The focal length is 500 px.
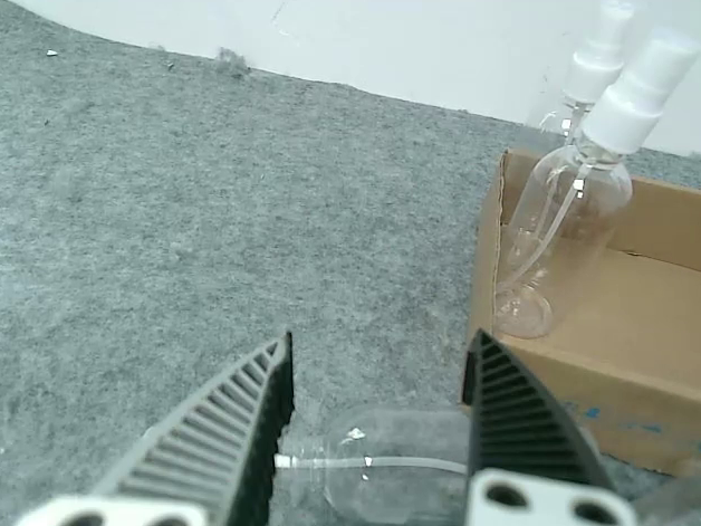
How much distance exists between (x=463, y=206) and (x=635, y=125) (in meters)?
0.16

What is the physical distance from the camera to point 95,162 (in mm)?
341

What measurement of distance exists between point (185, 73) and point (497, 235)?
0.33 m

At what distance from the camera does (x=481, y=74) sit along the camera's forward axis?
1.409ft

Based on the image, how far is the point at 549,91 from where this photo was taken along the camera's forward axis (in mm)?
427

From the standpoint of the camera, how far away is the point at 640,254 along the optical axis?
1.063 feet

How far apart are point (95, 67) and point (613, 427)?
466 millimetres

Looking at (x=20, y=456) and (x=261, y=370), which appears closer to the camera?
(x=261, y=370)

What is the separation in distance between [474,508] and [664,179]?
41.8cm

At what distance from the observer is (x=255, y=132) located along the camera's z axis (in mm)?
390

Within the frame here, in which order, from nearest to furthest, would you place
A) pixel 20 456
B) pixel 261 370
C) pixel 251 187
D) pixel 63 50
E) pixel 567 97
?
pixel 261 370
pixel 20 456
pixel 567 97
pixel 251 187
pixel 63 50

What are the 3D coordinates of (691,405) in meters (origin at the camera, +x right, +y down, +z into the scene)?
(0.127, 0.053, 0.188)

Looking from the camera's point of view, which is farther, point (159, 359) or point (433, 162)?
point (433, 162)

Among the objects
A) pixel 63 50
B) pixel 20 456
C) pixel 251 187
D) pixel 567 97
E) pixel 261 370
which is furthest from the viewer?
pixel 63 50

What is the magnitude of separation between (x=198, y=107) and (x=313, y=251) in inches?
7.47

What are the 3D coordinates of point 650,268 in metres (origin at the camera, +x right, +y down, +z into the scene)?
(0.188, 0.003, 0.318)

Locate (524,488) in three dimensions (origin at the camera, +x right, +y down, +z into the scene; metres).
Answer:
(0.026, 0.033, 0.074)

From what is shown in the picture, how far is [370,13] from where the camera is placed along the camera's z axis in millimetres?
417

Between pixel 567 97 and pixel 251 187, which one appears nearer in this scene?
pixel 567 97

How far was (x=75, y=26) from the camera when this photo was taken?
479 mm

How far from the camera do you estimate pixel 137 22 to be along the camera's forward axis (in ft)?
1.52

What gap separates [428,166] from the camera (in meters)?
0.38

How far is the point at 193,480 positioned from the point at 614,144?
0.625ft
